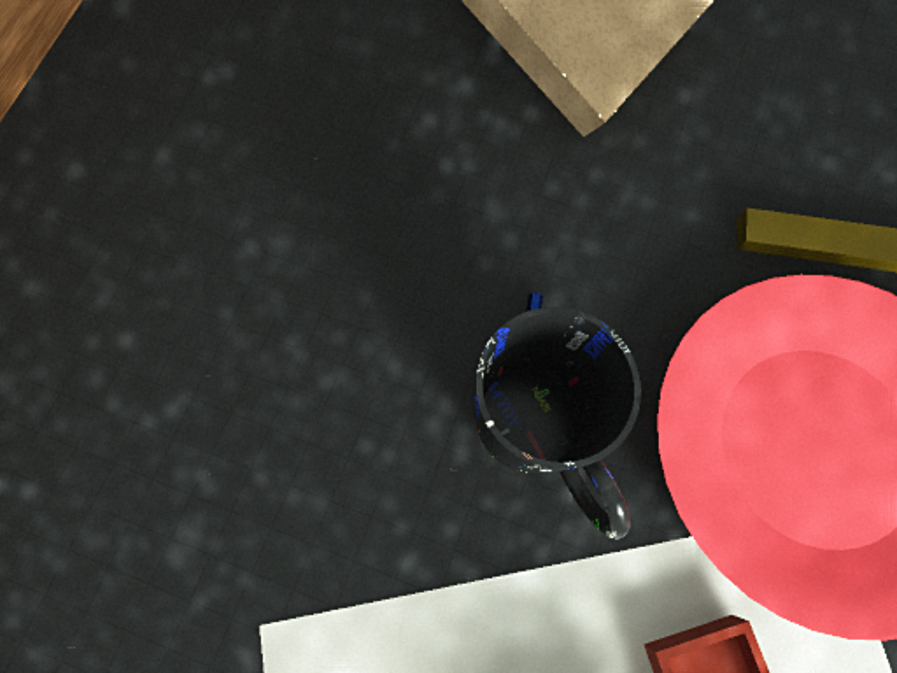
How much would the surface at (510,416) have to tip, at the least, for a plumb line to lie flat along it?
90 degrees
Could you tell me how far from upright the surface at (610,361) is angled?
2 degrees
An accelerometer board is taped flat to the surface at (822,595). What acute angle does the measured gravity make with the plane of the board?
66 degrees
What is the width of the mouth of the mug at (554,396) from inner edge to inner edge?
7 cm
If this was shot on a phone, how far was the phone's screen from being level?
16 degrees
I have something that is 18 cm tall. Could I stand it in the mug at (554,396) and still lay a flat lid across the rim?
nope
